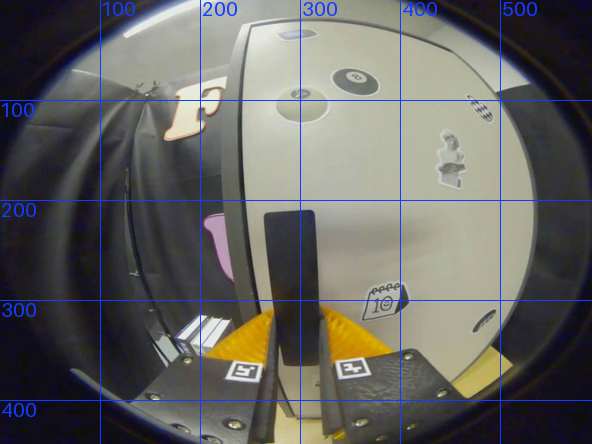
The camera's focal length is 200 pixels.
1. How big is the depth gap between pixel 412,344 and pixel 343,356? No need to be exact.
8 cm
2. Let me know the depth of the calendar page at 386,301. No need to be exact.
15 cm
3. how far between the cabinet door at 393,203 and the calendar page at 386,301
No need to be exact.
9 cm
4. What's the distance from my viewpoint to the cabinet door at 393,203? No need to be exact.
15 cm
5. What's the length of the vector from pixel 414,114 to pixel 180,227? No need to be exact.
70 cm
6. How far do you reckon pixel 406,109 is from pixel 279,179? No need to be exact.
14 cm
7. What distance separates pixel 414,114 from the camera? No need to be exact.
14 cm
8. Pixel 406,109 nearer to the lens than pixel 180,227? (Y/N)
Y
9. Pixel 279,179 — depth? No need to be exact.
15 cm
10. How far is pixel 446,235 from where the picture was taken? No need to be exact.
15 cm
